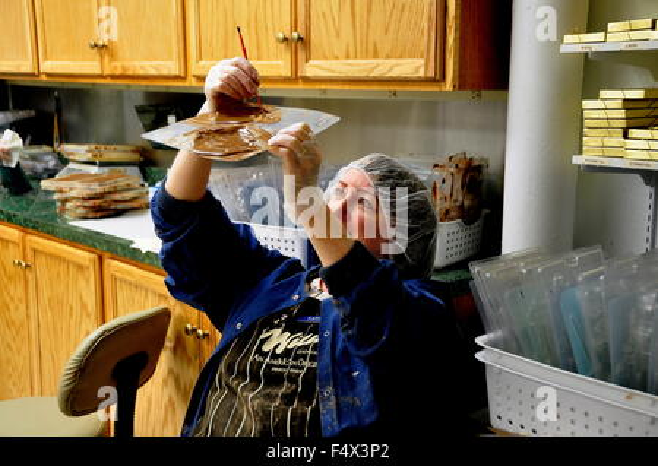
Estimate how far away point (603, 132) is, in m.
1.337
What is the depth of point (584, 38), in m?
1.322
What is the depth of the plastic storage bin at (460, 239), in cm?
178.7
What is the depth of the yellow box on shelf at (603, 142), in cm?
133.6
